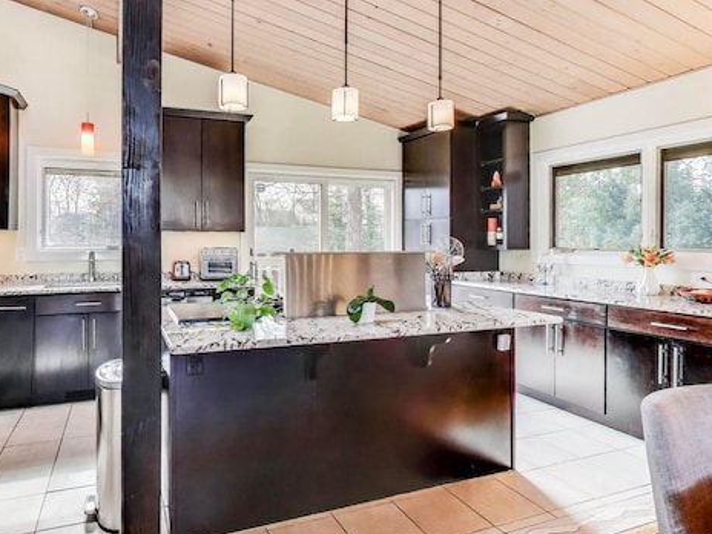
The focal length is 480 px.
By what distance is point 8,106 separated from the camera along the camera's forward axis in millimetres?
3611

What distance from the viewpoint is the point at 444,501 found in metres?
2.48

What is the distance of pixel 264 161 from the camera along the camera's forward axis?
16.1 feet

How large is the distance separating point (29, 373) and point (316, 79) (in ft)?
11.7

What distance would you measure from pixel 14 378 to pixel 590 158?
5.05 m

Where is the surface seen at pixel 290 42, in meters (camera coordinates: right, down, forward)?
(-0.56, -1.91, 3.95)

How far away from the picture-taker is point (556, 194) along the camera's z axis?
4.71 m

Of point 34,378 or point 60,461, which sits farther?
point 34,378

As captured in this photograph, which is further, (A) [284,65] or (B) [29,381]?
(A) [284,65]

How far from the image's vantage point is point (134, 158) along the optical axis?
57.7 inches

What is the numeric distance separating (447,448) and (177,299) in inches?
101

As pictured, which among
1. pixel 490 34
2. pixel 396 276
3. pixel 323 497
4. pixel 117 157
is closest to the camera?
pixel 323 497

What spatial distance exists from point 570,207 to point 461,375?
266cm

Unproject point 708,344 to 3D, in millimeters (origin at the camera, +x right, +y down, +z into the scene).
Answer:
(2018, 443, 2993)

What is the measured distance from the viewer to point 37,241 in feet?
13.1

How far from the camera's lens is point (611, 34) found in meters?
3.30

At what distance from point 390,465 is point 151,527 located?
4.10 feet

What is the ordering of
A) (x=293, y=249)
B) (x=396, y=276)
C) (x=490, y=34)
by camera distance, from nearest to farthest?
(x=396, y=276)
(x=490, y=34)
(x=293, y=249)

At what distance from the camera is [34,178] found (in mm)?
3979

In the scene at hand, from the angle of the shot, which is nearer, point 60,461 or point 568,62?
point 60,461

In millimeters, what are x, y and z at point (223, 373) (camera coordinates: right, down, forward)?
(-589, 468, 2063)

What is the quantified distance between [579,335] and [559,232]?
1.32 meters

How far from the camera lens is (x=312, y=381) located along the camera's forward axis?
2270 mm
